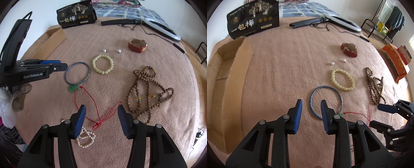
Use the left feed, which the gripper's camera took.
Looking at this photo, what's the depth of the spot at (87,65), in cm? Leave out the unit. 19.9
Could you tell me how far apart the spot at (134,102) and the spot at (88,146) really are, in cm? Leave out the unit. 12.9
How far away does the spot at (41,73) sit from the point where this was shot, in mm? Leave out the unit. 93
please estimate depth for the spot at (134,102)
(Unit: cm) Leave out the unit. 14.8
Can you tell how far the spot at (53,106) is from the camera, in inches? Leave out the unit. 6.5
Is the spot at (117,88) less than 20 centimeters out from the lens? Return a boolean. true
